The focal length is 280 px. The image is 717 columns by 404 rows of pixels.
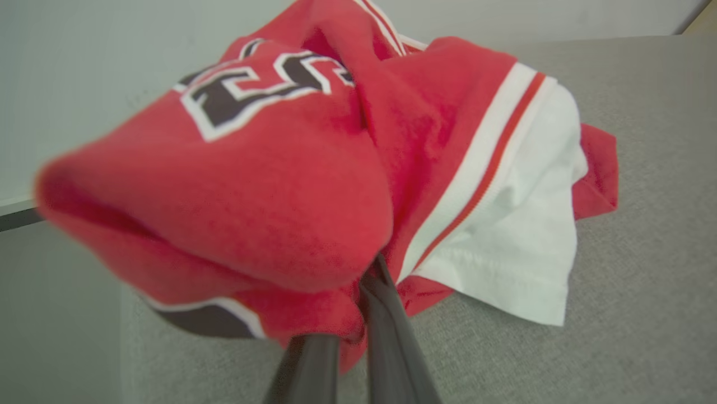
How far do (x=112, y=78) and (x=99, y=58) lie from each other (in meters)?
0.029

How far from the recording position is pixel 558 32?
51.7 centimetres

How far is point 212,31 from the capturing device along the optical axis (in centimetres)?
36.2

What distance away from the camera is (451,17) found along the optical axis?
0.439 meters

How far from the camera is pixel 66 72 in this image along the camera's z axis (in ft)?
1.108

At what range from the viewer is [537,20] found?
49.0 cm

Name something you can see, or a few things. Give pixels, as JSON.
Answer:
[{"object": "jersey", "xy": [269, 184]}]

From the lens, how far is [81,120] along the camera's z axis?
0.392 metres

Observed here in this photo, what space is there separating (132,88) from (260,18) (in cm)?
21.1

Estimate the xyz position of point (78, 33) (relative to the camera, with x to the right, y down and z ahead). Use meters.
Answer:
(-0.340, -0.233, 0.312)

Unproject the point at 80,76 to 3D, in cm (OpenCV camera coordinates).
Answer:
(-37.0, -19.9, 34.8)

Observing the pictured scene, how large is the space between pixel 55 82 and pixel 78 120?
6.1 centimetres

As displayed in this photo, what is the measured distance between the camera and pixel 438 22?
44.0 centimetres

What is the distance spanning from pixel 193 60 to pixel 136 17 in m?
0.076

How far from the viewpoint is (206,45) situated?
373 mm
